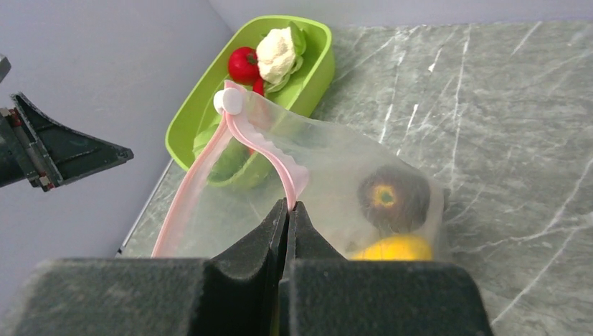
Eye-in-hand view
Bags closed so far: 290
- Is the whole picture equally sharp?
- No, the gripper in the foreground looks blurrier than the things behind it.
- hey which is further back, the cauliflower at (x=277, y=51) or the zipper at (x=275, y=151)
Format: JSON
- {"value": "cauliflower"}
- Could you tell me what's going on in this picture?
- Black gripper fingers are at the pink-edged opening of a clear plastic bag with a yellow item and a dark round item inside, next to a green container of vegetables on a grey marbled surface.
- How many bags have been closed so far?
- 290 bags
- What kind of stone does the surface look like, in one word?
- Marble
